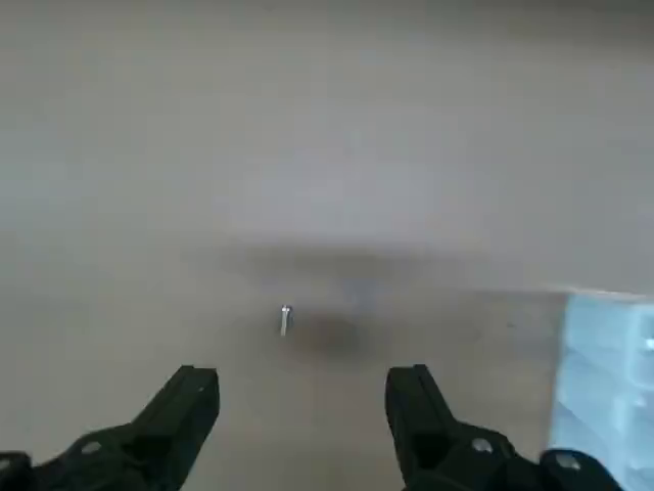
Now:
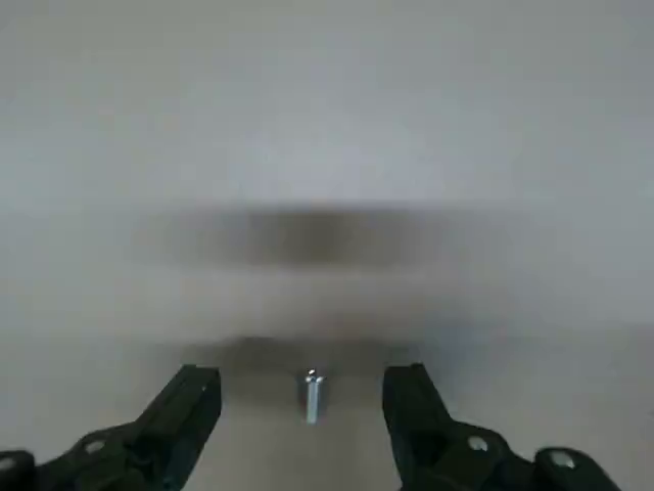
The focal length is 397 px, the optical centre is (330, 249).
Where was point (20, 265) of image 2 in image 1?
[132, 239]
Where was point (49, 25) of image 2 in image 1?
[159, 116]
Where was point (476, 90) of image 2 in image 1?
[377, 158]
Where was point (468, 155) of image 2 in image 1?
[372, 192]
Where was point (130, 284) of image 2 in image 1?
[190, 252]
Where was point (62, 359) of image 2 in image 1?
[149, 292]
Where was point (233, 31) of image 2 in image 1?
[253, 123]
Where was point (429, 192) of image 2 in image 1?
[351, 210]
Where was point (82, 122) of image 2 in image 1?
[171, 165]
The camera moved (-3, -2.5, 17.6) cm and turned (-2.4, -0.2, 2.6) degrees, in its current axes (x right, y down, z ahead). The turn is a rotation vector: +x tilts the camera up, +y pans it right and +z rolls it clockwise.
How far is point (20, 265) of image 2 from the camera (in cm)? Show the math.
In image 1: (132, 239)
Lens distortion: small
Without the rotation = (132, 239) rotated by (2.4, 0.2, -2.6) degrees = (133, 231)
Disparity in x = 133 - 20 = 113 px
Pixels from centre = 133 - 330 = -197 px
Depth = (focal length * move right - pixels from centre * move ahead) / disparity = (397 * (-3) - (-197) * 17.6) / 113 = (-1191 - (-3467.2)) / 113 = 2276.2 / 113 = 20.1 cm
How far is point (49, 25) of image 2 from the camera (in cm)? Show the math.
In image 1: (159, 116)
Lens distortion: small
Without the rotation = (159, 116) rotated by (2.4, 0.2, -2.6) degrees = (152, 105)
Disparity in x = 152 - 49 = 103 px
Pixels from centre = 152 - 330 = -178 px
Depth = (focal length * move right - pixels from centre * move ahead) / disparity = (397 * (-3) - (-178) * 17.6) / 103 = (-1191 - (-3132.8)) / 103 = 1941.8 / 103 = 18.9 cm
